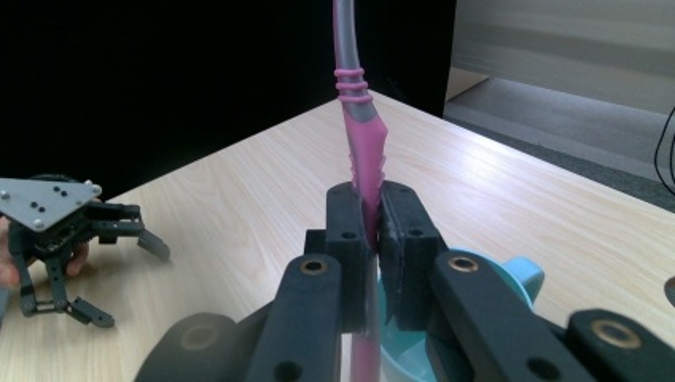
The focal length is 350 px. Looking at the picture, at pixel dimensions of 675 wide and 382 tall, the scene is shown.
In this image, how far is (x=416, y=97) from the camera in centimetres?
133.2

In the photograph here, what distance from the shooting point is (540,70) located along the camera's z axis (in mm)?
1360

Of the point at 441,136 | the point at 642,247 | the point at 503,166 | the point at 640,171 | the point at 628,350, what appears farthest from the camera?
the point at 640,171

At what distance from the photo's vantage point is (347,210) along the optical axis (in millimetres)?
88

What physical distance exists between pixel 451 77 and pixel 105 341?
1.98m

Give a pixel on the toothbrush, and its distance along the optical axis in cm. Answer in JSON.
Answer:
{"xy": [360, 120], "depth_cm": 8.9}

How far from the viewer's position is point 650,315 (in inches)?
10.22

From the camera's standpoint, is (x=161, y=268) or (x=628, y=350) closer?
(x=628, y=350)

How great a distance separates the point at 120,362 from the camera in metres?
0.31

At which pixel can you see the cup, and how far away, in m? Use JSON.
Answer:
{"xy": [522, 279], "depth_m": 0.203}

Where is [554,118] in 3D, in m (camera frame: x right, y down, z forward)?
(1.033, -0.342, 1.630)

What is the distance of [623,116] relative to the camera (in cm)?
153.9

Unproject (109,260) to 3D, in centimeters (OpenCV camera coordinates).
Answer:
(-27.6, 8.4, 41.6)

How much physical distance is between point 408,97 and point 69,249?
1180 mm

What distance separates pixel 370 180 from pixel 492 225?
0.30 meters

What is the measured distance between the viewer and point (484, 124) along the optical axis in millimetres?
1712

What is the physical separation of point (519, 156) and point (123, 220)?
0.47m

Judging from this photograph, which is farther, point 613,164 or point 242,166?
point 613,164

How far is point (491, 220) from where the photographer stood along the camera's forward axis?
14.18 inches
